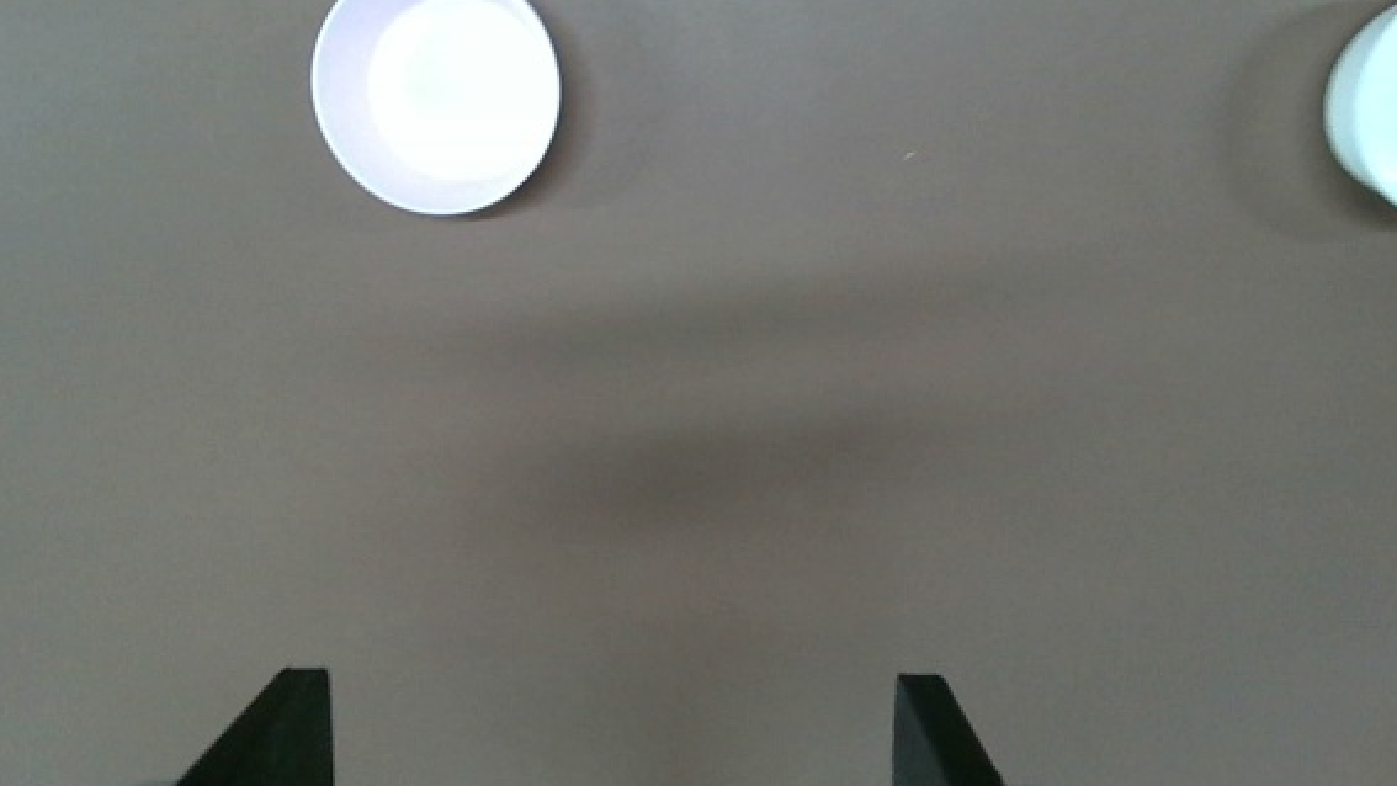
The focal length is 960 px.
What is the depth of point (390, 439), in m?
0.54
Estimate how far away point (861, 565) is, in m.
0.55
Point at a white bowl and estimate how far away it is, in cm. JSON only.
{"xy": [437, 72], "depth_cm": 49.0}
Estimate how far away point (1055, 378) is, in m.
0.52
